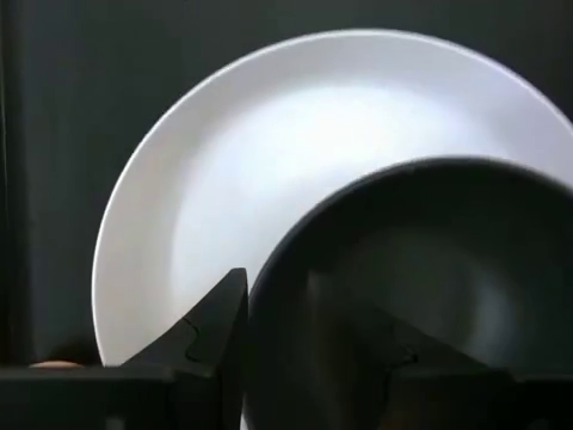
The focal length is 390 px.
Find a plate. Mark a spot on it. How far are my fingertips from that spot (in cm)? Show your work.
Where the fingertips would meet: at (277, 285), depth: about 11.0 cm
Plate: at (214, 167), depth: about 22.5 cm
Ahead = object depth - fingertip depth = 22.5 - 11.0 = 11.5 cm
Right of the fingertips: about -2.6 cm
Down from the fingertips: about -4.8 cm
Distance = sqrt(ahead^2 + right^2 + down^2) = sqrt(11.5^2 + (-2.6)^2 + (-4.8)^2) = 12.7 cm
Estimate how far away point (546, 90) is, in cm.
23.1
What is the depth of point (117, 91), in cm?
24.0
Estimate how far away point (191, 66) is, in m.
0.237
